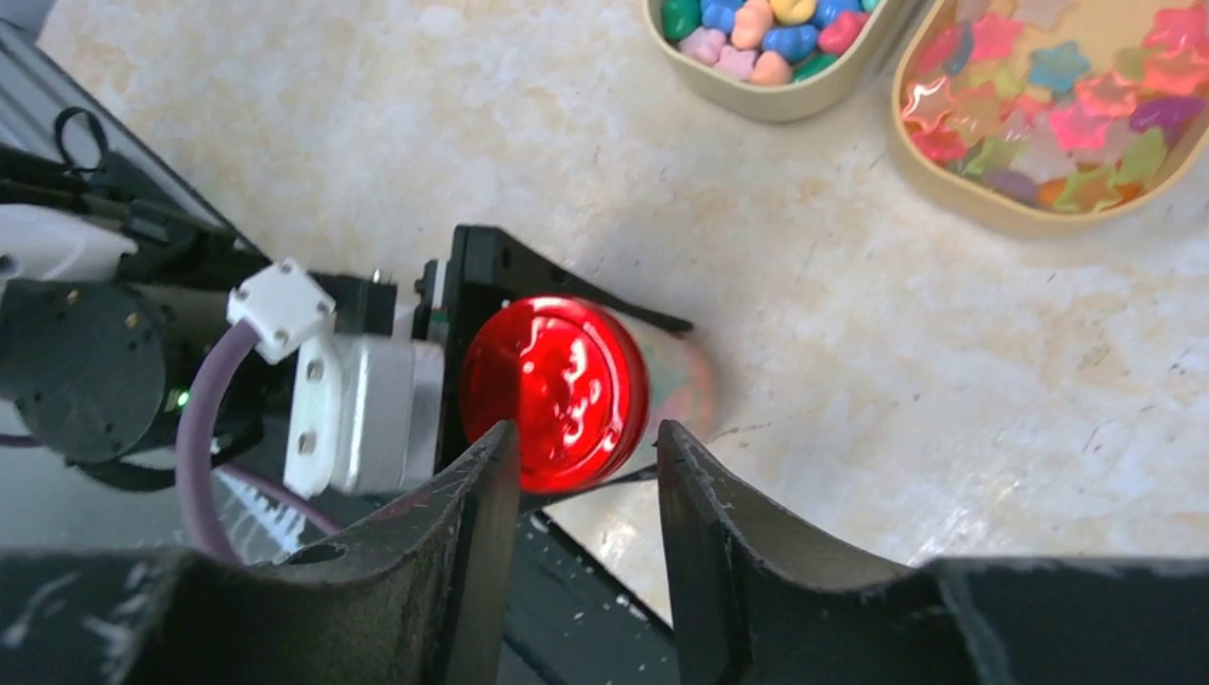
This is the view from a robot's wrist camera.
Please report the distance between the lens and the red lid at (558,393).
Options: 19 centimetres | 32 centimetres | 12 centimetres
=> 19 centimetres
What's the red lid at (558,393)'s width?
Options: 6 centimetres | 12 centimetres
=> 6 centimetres
